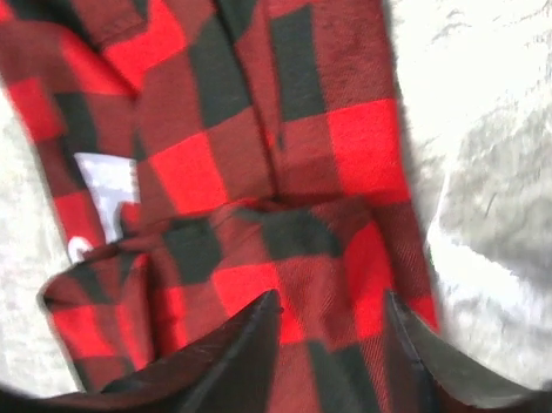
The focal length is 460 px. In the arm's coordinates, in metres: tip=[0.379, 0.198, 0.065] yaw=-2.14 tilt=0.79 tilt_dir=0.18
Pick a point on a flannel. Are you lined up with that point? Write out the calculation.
Flannel: pixel (240, 81)
Where the gripper would land if lowered vertically: (378, 273)
Offset right in the image ~ -0.070 m
Offset up in the image ~ 0.069 m
Image right, in the arm's axes = (cos(yaw), sin(yaw)) = (cos(-2.14), sin(-2.14)) = (-0.539, -0.842)
Image up, in the arm's axes = (-sin(yaw), cos(yaw)) = (0.842, -0.539)
Move = offset right * image right + offset up * image up = -0.070 * (-0.539, -0.842) + 0.069 * (0.842, -0.539) = (0.096, 0.022) m
Goal = tip + move = (0.379, 0.198) + (0.096, 0.022) = (0.475, 0.220) m
Distance to move = sqrt(0.096**2 + 0.022**2) = 0.098 m
Lined up (within 0.02 m)? 0.098 >= 0.02, so no
